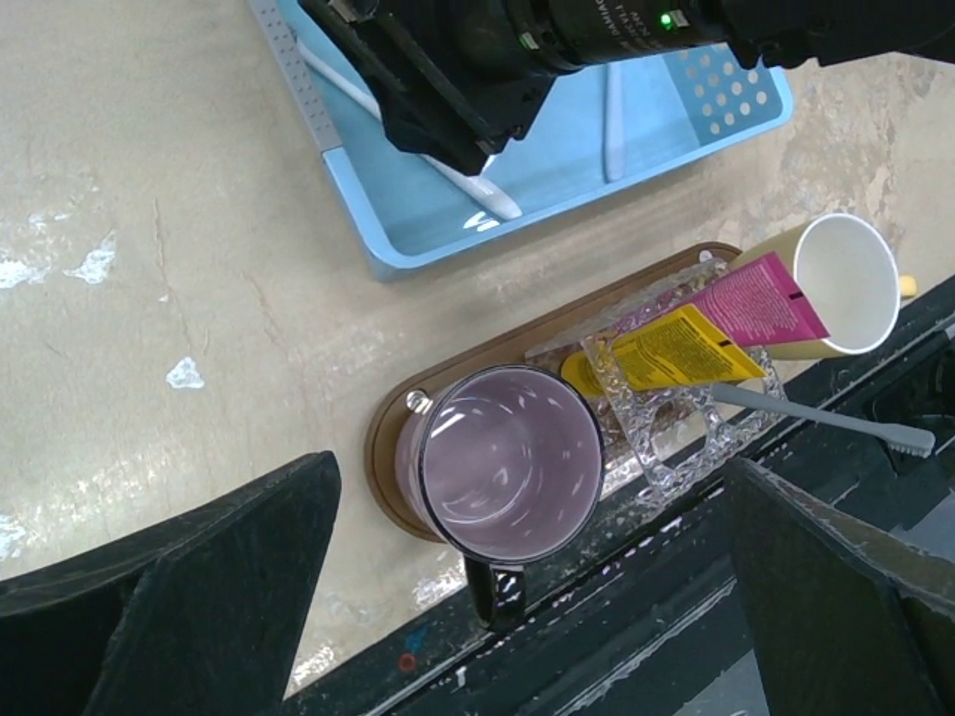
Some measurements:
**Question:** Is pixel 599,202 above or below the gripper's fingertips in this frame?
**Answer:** Above

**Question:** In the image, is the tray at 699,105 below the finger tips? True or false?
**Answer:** False

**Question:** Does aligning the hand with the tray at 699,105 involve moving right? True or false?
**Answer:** True

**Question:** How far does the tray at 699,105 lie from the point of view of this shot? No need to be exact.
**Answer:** About 19 in

